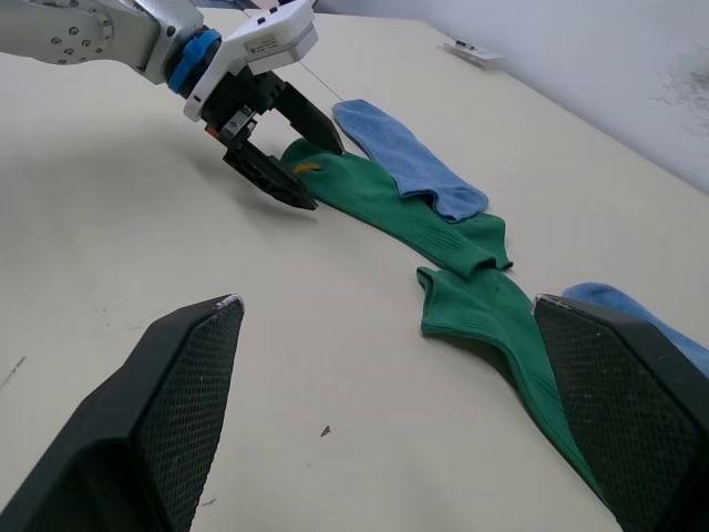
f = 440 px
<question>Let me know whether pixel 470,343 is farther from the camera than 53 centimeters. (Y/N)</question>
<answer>N.</answer>
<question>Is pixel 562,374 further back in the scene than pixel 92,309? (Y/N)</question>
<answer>N.</answer>
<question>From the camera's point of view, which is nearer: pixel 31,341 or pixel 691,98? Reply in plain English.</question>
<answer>I'd say pixel 31,341.</answer>
